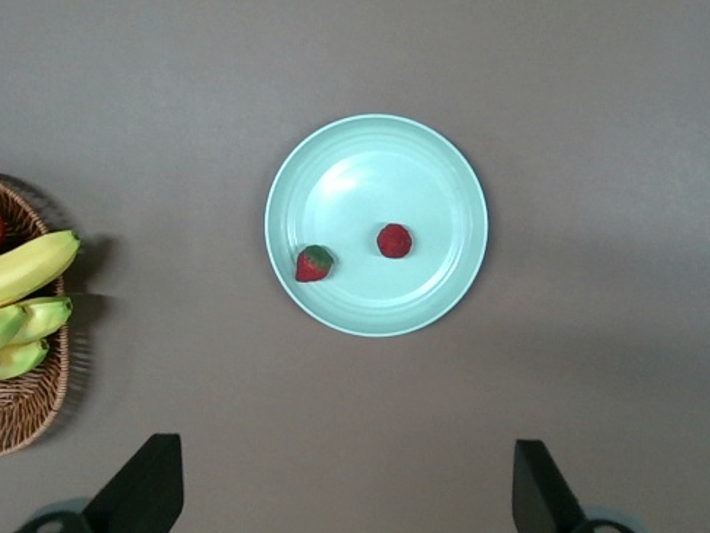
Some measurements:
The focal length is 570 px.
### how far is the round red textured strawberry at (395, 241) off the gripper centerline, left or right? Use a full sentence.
The horizontal offset in the image from the tool tip to the round red textured strawberry at (395, 241) is 19 millimetres right.

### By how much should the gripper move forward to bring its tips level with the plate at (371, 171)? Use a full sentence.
Measured along the approach axis, the fingertips are short of the plate by 361 millimetres.

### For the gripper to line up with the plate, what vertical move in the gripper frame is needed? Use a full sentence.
To line the gripper up with the plate in its own frame, it must move 110 millimetres up.

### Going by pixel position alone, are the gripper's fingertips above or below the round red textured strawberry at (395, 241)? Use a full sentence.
In the camera image, the gripper's fingertips are below the round red textured strawberry at (395, 241).

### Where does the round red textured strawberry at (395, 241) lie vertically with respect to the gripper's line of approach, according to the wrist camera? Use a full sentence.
In end-effector coordinates, the vertical delta from the gripper's pointing axis to the round red textured strawberry at (395, 241) is 48 millimetres up.

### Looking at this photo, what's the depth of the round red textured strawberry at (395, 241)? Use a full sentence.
In camera coordinates, the round red textured strawberry at (395, 241) has a depth of 504 millimetres.

